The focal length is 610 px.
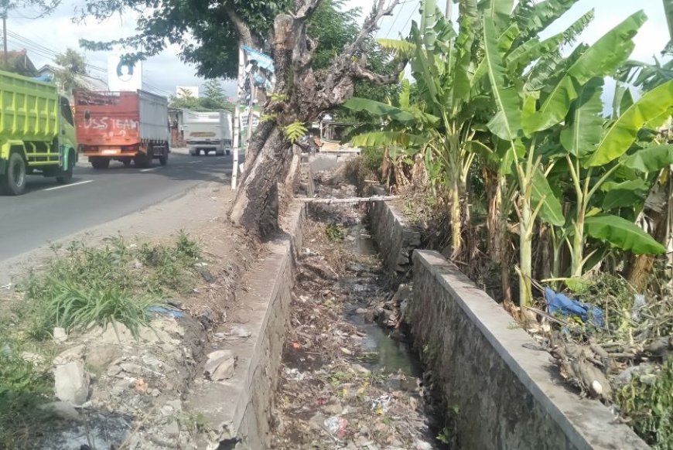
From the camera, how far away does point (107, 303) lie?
14.5 ft

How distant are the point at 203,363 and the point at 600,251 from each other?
3.97 metres

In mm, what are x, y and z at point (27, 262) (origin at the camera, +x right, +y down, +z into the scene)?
(-3143, 382, 6234)

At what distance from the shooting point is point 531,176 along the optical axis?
592 cm

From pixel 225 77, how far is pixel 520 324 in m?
16.9

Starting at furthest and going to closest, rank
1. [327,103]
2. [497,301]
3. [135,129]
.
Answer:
[135,129] → [327,103] → [497,301]

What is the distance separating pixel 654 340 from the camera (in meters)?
4.23

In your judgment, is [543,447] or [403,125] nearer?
[543,447]

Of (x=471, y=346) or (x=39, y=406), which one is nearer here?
(x=39, y=406)

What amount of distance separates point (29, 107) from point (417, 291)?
1082 cm

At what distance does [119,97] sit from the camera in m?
24.2

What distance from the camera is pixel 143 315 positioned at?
4543 millimetres

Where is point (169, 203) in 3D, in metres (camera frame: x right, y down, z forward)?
(-3.33, -0.43, 12.26)

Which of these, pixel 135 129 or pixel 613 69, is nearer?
pixel 613 69

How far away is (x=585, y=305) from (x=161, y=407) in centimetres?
365

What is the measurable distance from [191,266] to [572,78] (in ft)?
13.5

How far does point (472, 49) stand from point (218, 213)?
5096 millimetres

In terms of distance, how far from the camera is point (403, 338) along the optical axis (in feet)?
29.5

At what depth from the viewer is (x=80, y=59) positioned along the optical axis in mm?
47656

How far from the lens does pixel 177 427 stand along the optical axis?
3.62 metres

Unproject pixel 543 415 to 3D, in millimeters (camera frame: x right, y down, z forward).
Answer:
(1283, 1182, 3801)

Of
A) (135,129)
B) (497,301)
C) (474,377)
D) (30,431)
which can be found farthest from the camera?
(135,129)

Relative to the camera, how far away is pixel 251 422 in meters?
4.76
